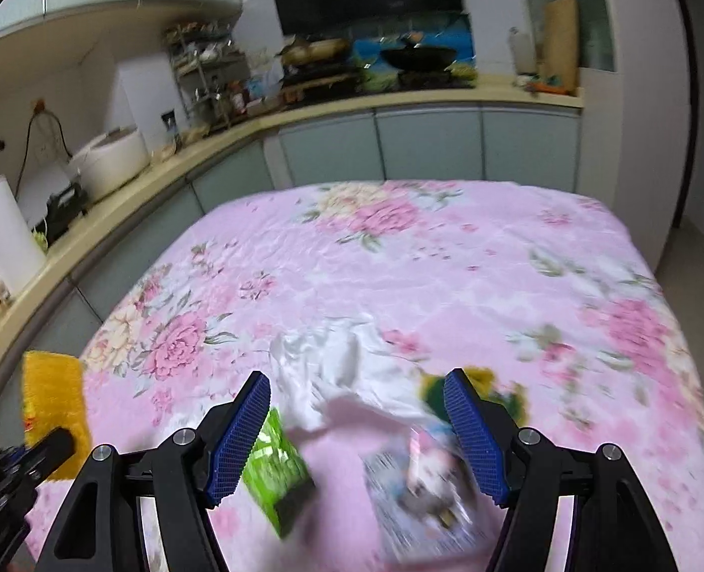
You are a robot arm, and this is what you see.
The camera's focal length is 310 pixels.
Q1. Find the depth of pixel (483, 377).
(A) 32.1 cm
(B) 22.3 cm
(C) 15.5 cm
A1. C

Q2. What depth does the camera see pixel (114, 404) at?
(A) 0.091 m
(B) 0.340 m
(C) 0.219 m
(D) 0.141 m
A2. C

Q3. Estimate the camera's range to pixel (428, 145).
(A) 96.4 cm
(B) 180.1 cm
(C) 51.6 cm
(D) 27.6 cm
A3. A

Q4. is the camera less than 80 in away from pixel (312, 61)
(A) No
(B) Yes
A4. B

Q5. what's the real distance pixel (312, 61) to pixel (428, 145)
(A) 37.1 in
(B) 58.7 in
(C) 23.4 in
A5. C

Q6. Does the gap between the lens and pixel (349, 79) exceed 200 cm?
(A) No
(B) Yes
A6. A

